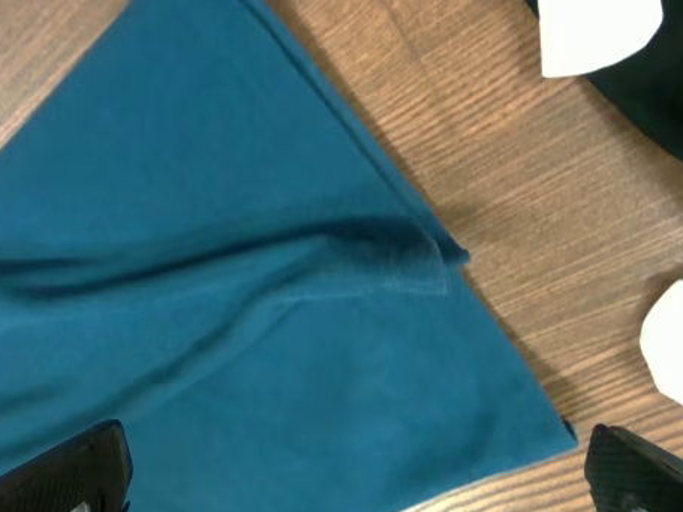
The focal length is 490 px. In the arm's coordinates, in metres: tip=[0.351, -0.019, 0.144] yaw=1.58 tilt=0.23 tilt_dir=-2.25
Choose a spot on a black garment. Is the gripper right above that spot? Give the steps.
Black garment: pixel (644, 83)
Where the gripper would land: (424, 253)
Error right in the picture ≈ 0.086 m
Error up in the picture ≈ 0.077 m
Picture right, in the arm's axes = (cos(yaw), sin(yaw)) = (cos(1.58), sin(1.58)) = (-0.009, 1.000)
Picture up, in the arm's axes = (-sin(yaw), cos(yaw)) = (-1.000, -0.009)
Move = error right * picture right + error up * picture up = 0.086 * (-0.009, 1.000) + 0.077 * (-1.000, -0.009) = (-0.078, 0.085) m
New position = tip + move = (0.351, -0.019) + (-0.078, 0.085) = (0.273, 0.066) m
Length of the move = sqrt((-0.078)^2 + 0.085^2) = 0.115 m
Lined up (within 0.02 m)? 0.115 >= 0.02, so no
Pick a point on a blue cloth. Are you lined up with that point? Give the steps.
Blue cloth: pixel (181, 276)
Where the gripper would land: (424, 253)
Error right in the picture ≈ -0.135 m
Error up in the picture ≈ -0.021 m
Picture right, in the arm's axes = (cos(yaw), sin(yaw)) = (cos(1.58), sin(1.58)) = (-0.009, 1.000)
Picture up, in the arm's axes = (-sin(yaw), cos(yaw)) = (-1.000, -0.009)
Move = error right * picture right + error up * picture up = -0.135 * (-0.009, 1.000) + (-0.021) * (-1.000, -0.009) = (0.022, -0.135) m
New position = tip + move = (0.351, -0.019) + (0.022, -0.135) = (0.373, -0.154) m
Length of the move = sqrt(0.022^2 + (-0.135)^2) = 0.137 m
Lined up (within 0.02 m)? 0.137 >= 0.02, so no
